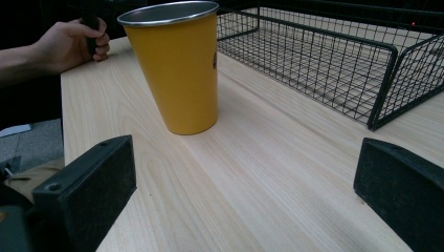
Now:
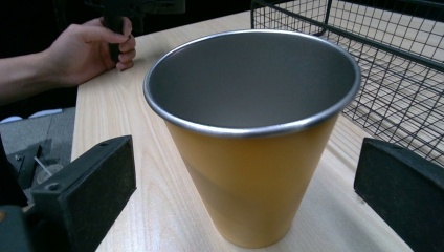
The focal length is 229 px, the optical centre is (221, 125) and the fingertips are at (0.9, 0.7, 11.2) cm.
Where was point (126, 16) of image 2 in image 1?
[101, 16]
